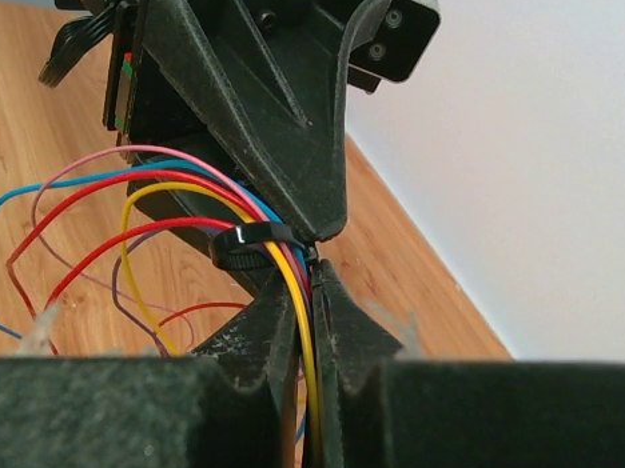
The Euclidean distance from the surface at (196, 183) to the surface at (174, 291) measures 0.301 metres.
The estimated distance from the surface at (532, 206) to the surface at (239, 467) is 0.614 metres.
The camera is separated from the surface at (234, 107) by 0.134 metres.
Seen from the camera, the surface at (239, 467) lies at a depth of 0.035 metres.
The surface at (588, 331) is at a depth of 0.557 metres.
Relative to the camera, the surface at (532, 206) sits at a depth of 0.591 metres.
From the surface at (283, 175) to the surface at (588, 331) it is 0.533 metres.
